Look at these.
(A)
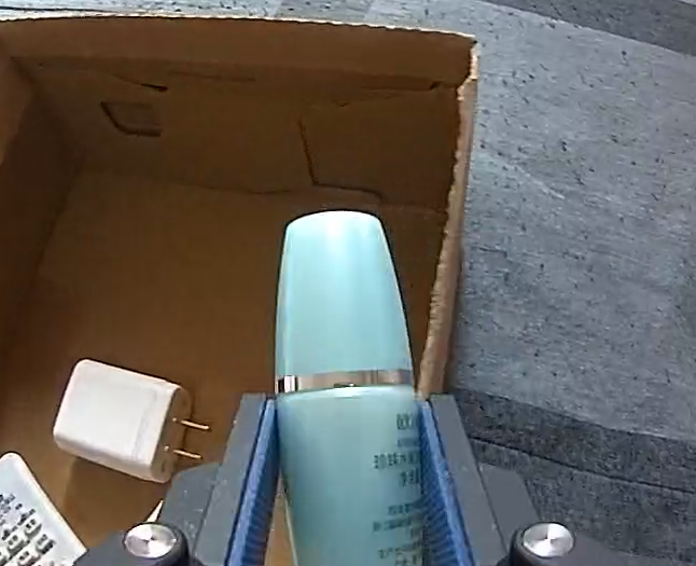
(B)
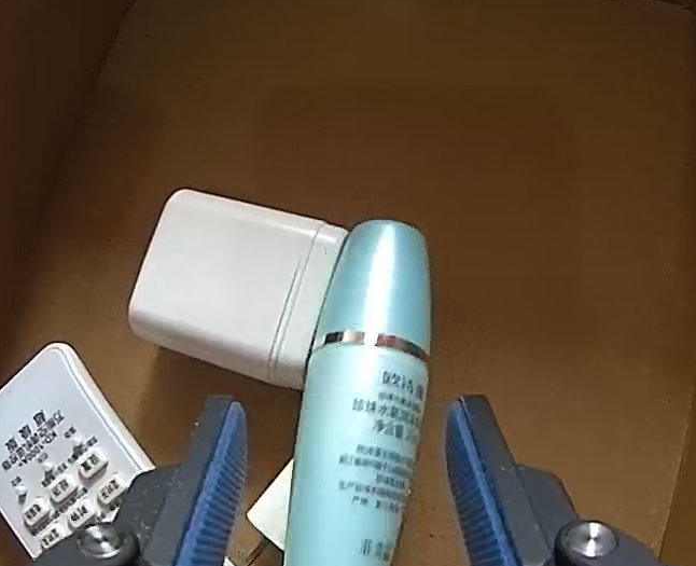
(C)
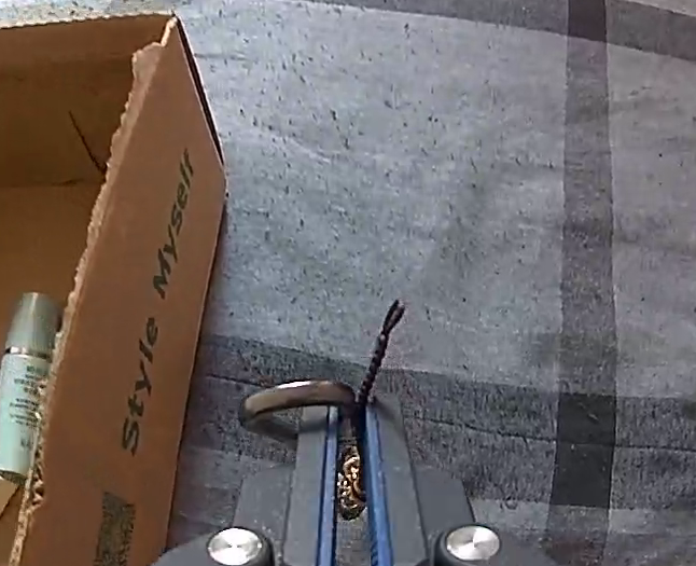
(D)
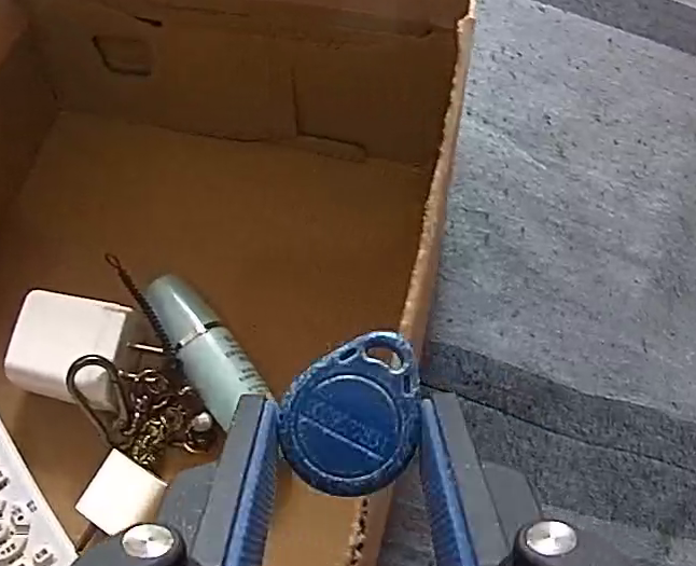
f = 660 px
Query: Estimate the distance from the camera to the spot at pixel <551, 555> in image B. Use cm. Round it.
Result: 8cm
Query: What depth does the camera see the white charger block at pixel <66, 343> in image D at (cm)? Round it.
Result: 25cm
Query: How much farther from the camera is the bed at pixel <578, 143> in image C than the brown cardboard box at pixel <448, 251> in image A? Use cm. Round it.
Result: 18cm
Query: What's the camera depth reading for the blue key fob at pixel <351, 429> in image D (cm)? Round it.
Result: 12cm
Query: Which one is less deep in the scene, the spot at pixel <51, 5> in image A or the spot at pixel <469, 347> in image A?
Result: the spot at pixel <469, 347> in image A
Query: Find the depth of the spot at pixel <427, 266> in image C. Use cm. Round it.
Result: 32cm
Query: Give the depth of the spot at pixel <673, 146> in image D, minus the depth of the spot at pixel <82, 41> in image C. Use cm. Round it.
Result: 8cm
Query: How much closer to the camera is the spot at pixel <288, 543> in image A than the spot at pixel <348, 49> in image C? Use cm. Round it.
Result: 14cm
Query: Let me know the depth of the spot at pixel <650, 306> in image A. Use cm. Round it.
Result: 30cm
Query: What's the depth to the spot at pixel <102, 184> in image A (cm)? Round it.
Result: 34cm
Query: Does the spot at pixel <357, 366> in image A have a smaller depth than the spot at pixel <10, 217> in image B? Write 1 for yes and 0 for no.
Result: 1
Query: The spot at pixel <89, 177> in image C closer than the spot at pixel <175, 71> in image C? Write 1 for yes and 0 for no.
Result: 0
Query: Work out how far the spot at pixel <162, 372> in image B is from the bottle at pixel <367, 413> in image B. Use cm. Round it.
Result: 8cm
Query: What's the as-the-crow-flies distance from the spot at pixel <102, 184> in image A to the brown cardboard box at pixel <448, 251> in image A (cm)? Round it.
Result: 23cm
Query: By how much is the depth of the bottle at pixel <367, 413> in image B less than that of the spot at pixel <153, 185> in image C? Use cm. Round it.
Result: 11cm
